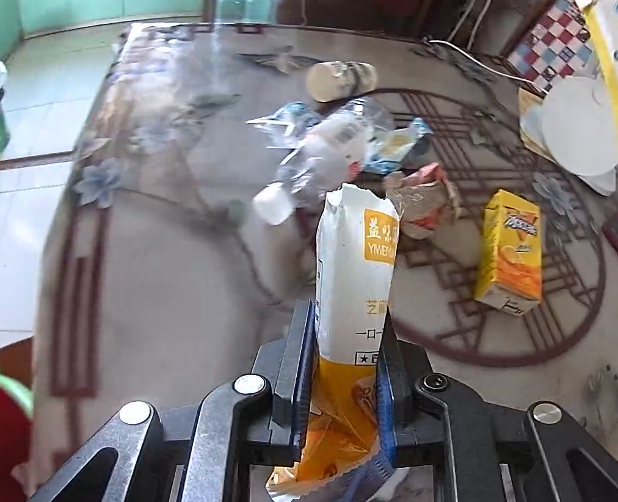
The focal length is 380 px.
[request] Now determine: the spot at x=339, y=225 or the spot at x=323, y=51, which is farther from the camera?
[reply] The spot at x=323, y=51 is the more distant one.
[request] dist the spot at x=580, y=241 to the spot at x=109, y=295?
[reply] approx 0.533 metres
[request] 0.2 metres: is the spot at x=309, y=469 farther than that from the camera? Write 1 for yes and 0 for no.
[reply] 0
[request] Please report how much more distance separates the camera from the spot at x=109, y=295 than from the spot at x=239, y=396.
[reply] 0.196 metres.
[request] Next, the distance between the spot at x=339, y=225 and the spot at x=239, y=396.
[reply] Around 0.046 metres.
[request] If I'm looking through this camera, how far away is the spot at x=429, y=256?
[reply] The camera is 0.348 metres from the spot at x=429, y=256.
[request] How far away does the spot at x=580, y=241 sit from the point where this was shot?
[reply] About 0.399 metres.
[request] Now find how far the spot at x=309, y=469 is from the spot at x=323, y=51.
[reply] 0.598 metres
